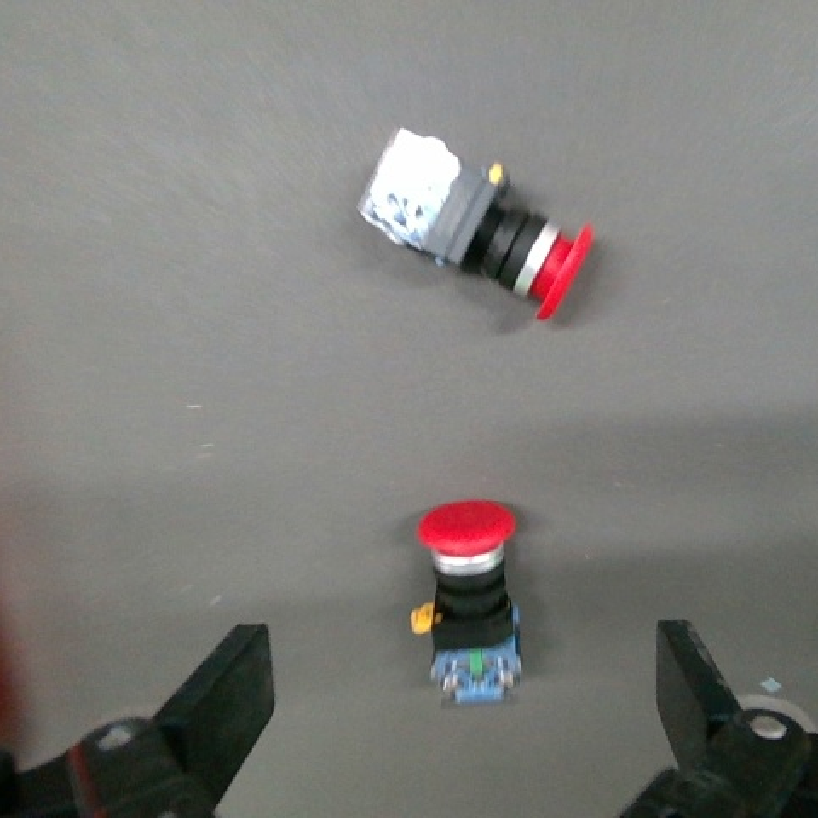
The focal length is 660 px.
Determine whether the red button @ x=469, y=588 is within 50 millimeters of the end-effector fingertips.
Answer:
No.
